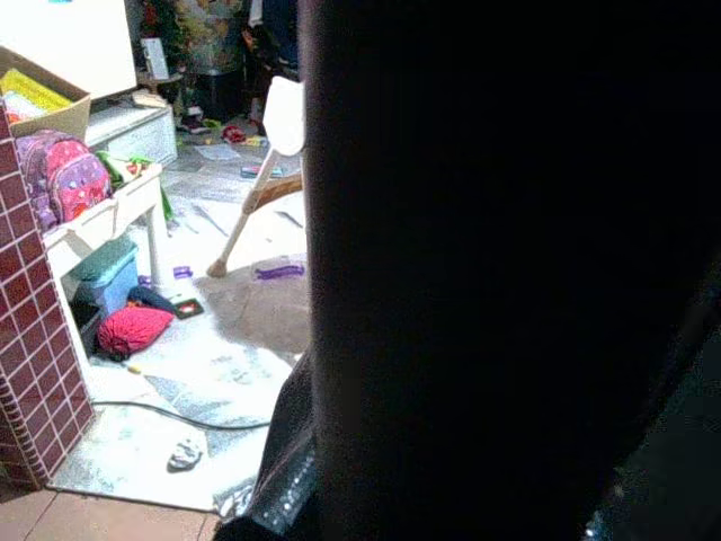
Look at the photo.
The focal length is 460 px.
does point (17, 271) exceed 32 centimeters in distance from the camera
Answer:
Yes
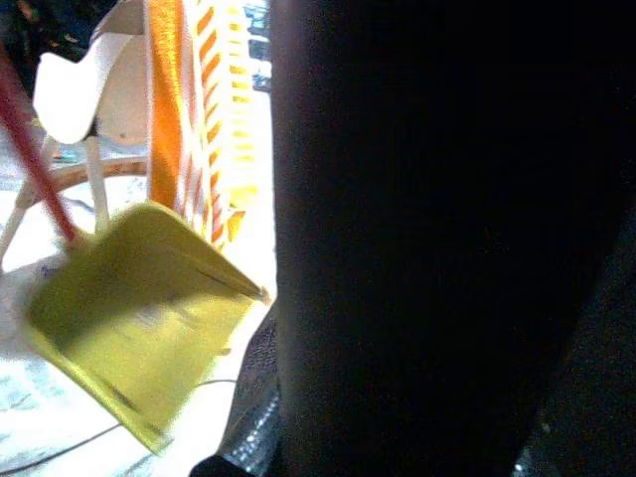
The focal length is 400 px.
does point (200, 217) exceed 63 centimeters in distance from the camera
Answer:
Yes
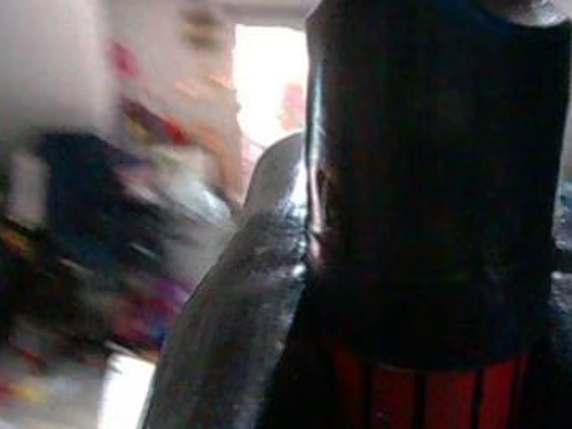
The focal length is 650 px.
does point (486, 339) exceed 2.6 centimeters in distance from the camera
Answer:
Yes
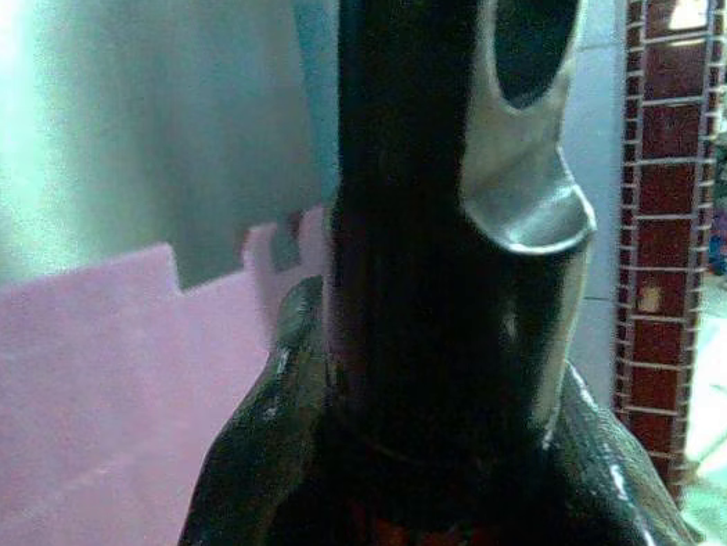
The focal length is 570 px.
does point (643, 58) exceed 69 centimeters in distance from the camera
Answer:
No
